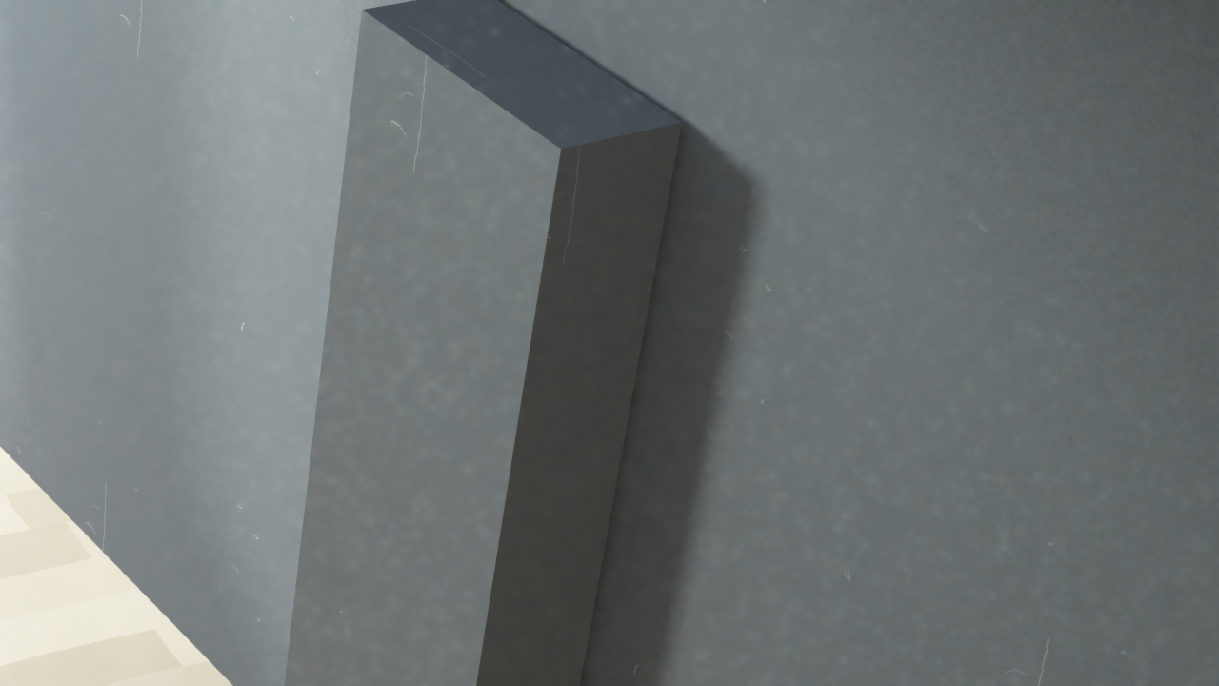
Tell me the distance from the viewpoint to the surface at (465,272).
45.8 cm, roughly.
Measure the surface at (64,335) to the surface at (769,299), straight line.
Roughly 24.7 cm.
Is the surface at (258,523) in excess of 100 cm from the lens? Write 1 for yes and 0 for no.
0
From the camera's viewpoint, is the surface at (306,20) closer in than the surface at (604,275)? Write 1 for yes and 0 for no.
0
